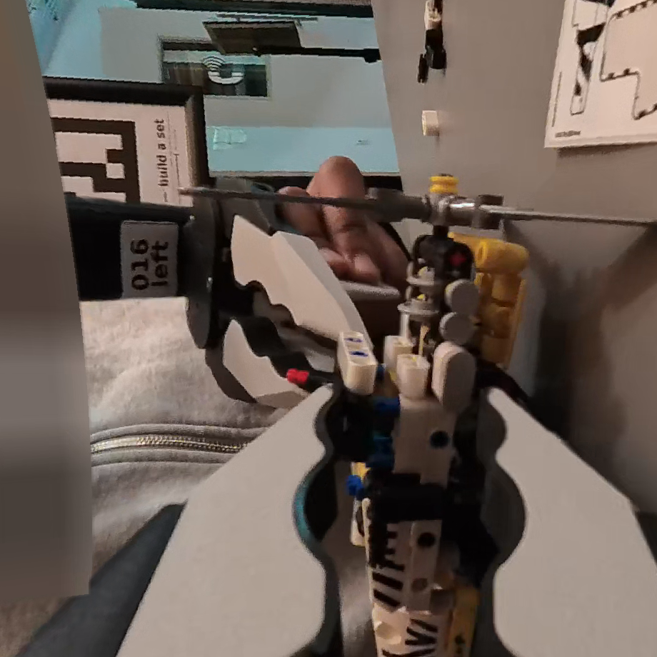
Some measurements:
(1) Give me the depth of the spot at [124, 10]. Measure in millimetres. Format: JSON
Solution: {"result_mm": 5284}
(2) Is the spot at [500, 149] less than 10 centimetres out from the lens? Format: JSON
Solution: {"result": false}
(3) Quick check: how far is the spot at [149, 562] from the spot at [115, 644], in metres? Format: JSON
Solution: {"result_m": 0.014}
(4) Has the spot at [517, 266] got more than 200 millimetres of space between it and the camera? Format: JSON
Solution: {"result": false}
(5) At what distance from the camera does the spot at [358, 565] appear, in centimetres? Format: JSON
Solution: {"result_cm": 30.9}
